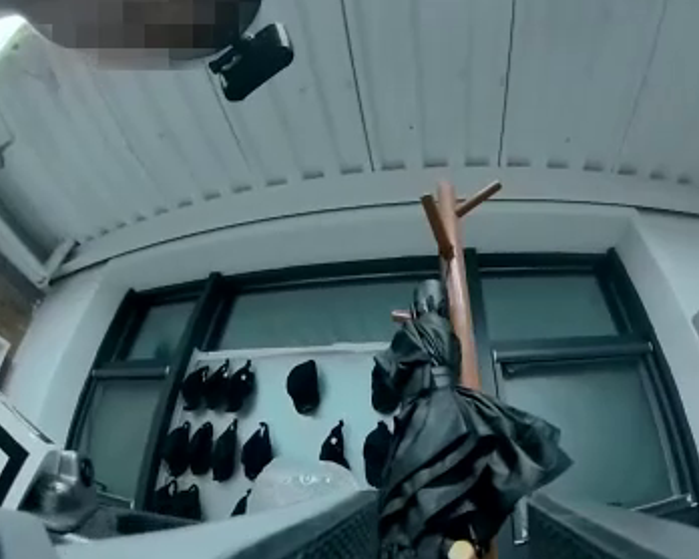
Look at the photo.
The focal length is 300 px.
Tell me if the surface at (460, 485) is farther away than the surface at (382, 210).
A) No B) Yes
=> A
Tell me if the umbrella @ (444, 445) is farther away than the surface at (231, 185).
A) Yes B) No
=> B
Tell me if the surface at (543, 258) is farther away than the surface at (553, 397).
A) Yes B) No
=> A
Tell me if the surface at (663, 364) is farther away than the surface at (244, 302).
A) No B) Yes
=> A
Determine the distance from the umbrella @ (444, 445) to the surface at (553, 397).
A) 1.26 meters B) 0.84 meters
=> A
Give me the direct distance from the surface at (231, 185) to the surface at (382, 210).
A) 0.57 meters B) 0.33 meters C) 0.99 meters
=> C
